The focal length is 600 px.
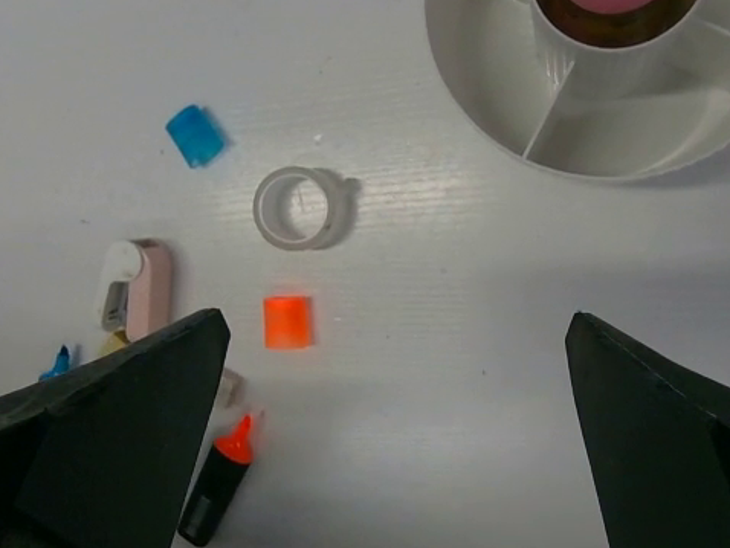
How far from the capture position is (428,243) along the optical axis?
345 millimetres

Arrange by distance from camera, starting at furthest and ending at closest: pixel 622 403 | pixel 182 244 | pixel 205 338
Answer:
pixel 182 244, pixel 205 338, pixel 622 403

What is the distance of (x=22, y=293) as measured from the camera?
44.5 cm

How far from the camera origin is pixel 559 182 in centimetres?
31.7

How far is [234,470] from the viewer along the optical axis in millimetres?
390

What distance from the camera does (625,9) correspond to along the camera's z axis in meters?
0.187

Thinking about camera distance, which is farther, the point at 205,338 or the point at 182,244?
the point at 182,244

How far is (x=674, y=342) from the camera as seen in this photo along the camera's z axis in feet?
1.009

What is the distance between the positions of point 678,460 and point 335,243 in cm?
29.1

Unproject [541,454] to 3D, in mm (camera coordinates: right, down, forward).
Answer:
(101, 103, 338)

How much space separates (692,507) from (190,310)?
359mm

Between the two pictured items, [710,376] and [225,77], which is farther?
[225,77]

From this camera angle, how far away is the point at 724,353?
0.300 metres

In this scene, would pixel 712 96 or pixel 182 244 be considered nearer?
pixel 712 96

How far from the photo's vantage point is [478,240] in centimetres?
33.5

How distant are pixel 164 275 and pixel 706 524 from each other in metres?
0.364

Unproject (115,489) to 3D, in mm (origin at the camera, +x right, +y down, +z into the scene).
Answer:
(-41, 36, 104)

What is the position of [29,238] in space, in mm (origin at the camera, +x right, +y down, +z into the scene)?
(-234, -25, 438)

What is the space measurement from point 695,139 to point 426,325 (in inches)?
6.81

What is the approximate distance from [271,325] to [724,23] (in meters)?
0.293

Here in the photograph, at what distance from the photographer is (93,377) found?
0.343 feet

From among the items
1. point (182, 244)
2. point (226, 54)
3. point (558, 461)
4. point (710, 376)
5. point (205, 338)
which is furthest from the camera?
point (182, 244)

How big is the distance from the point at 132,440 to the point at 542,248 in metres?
0.260
